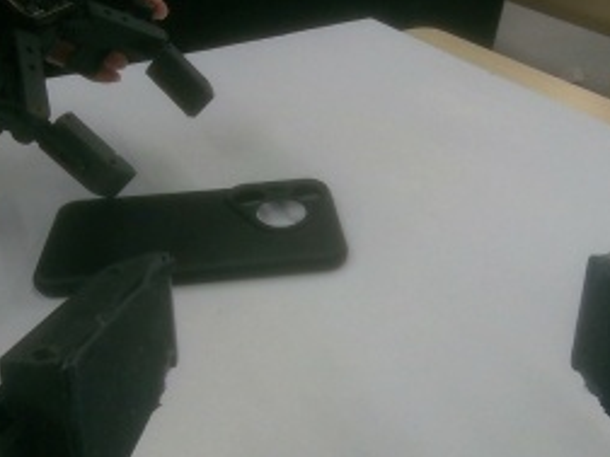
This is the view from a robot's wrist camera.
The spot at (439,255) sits 0.296m from the camera.
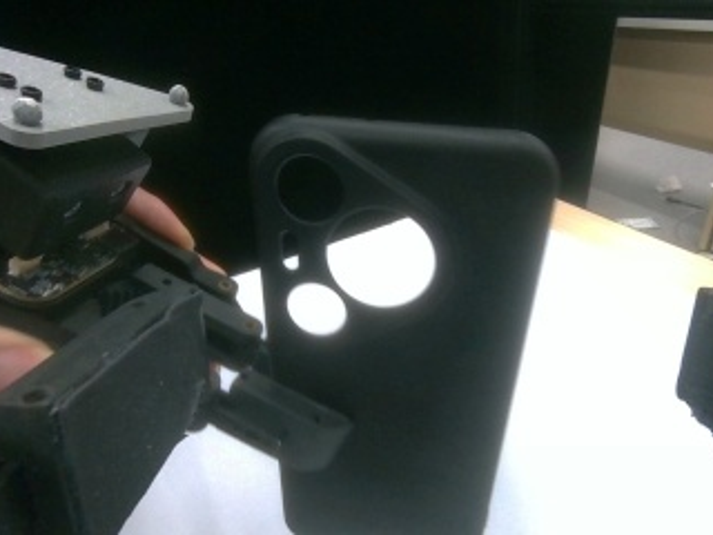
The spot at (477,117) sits 1.512m from the camera.
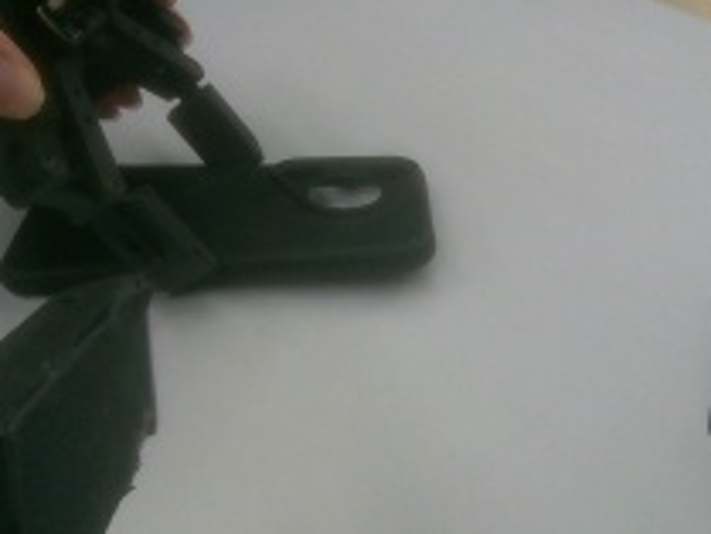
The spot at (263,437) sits 0.226m from the camera.
